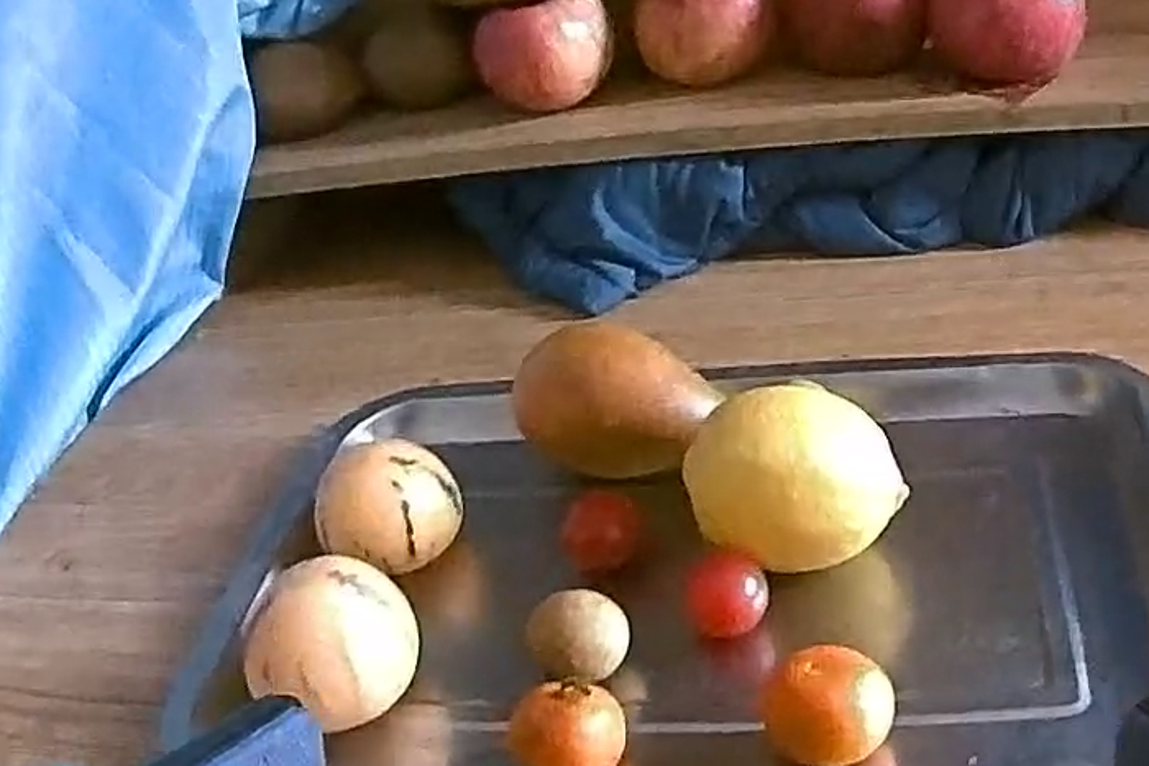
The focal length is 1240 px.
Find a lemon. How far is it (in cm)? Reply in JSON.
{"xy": [790, 469], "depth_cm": 34.6}
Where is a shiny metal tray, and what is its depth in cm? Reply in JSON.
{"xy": [1046, 581], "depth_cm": 34.7}
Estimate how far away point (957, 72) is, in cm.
52.1
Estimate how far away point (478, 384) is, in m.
0.46
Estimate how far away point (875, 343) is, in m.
0.47
